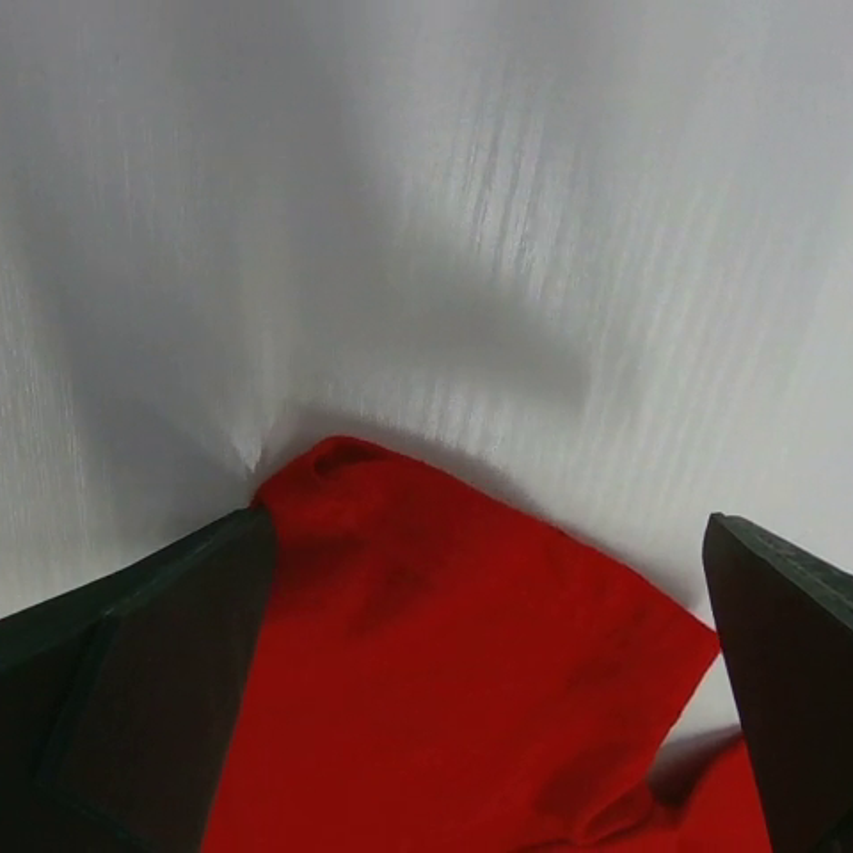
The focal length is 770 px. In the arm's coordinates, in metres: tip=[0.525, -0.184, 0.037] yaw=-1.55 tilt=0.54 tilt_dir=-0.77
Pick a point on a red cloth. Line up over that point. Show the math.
Red cloth: pixel (480, 665)
Going straight down, the gripper lands at: (461, 492)
Error right in the picture ≈ 0.005 m
Error up in the picture ≈ -0.054 m
Picture right, in the arm's axes = (cos(yaw), sin(yaw)) = (cos(-1.55), sin(-1.55)) = (0.021, -1.000)
Picture up, in the arm's axes = (-sin(yaw), cos(yaw)) = (1.000, 0.021)
Move = error right × picture right + error up × picture up = 0.005 × (0.021, -1.000) + (-0.054) × (1.000, 0.021) = (-0.054, -0.006) m
New position = tip + move = (0.525, -0.184) + (-0.054, -0.006) = (0.471, -0.190) m
Length of the move = √((-0.054)² + (-0.006)²) = 0.054 m
Lined up before the move (within 0.02 m)? 0.054 ≥ 0.02, so no
